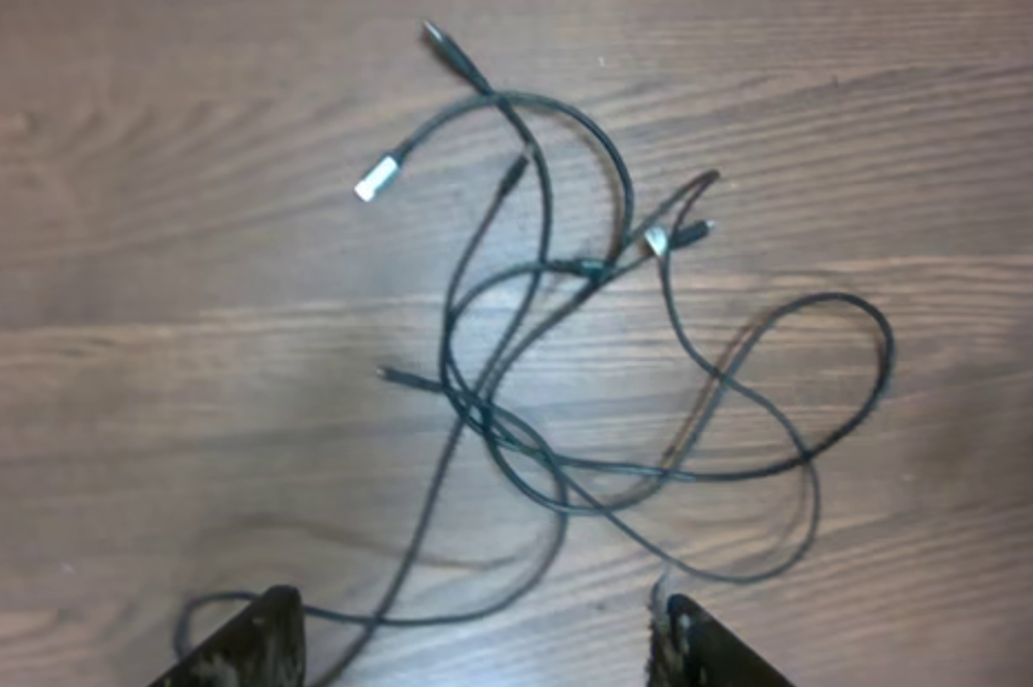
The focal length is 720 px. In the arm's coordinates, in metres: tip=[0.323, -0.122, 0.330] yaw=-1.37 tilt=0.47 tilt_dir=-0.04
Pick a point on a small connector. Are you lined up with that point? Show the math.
Small connector: pixel (382, 173)
Where the gripper would land: (414, 427)
Offset right in the picture: about -0.020 m
Offset up in the picture: about 0.150 m
Picture right, in the arm's axes = (cos(yaw), sin(yaw)) = (cos(-1.37), sin(-1.37)) = (0.199, -0.980)
Picture up, in the arm's axes = (-sin(yaw), cos(yaw)) = (0.980, 0.199)
Move = offset right * picture right + offset up * picture up = -0.020 * (0.199, -0.980) + 0.150 * (0.980, 0.199) = (0.143, 0.049) m
Goal = tip + move = (0.323, -0.122) + (0.143, 0.049) = (0.466, -0.073) m
Length of the move = sqrt(0.143^2 + 0.049^2) = 0.151 m
Lined up (within 0.02 m)? 0.151 >= 0.02, so no
